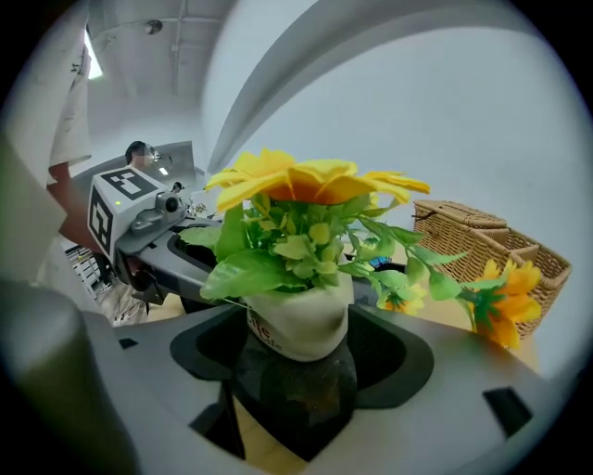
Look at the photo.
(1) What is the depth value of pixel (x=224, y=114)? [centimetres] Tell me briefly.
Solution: The photo places pixel (x=224, y=114) at a depth of 74.5 cm.
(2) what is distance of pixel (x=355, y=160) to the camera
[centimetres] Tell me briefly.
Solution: Looking through the camera, pixel (x=355, y=160) is about 40.3 cm away.
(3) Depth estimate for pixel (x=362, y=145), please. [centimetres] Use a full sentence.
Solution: Seen from the camera, pixel (x=362, y=145) lies at a depth of 36.2 cm.
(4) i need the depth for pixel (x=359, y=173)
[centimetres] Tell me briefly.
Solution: Pixel (x=359, y=173) appears at a camera distance of 40.7 cm.
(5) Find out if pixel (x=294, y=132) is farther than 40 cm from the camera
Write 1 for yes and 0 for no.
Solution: 1
